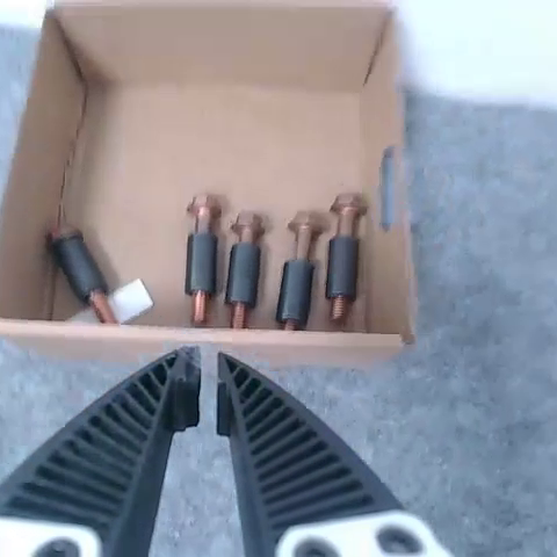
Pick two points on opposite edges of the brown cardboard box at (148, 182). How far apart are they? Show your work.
Real size ≈ 19.6 cm
Edges: (9, 182), (403, 182)
Size in pixels = 403 - 9 = 394 px
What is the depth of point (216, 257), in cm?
30.5
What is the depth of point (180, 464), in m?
0.279
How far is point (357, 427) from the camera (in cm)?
28.4
